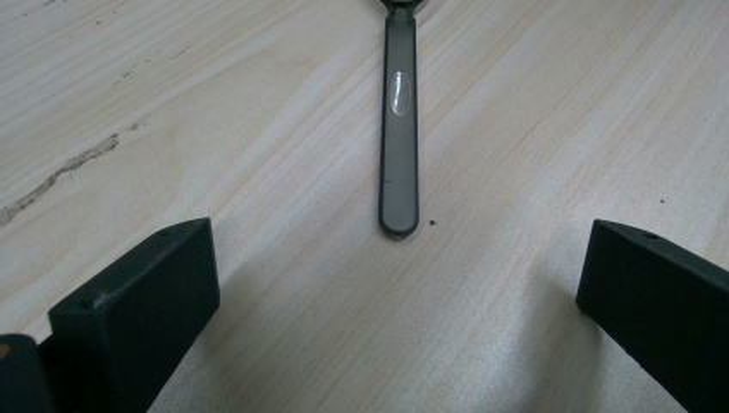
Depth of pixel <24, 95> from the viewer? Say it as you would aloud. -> Thirteen centimetres.
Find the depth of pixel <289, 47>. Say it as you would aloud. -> Fourteen centimetres.
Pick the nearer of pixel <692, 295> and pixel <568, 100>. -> Pixel <692, 295>.
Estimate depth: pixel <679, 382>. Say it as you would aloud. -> Six centimetres.
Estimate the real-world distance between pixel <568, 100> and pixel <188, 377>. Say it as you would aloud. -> Fourteen centimetres.
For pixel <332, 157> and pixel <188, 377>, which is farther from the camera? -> Pixel <332, 157>.
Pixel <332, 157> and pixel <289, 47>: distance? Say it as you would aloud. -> Five centimetres.
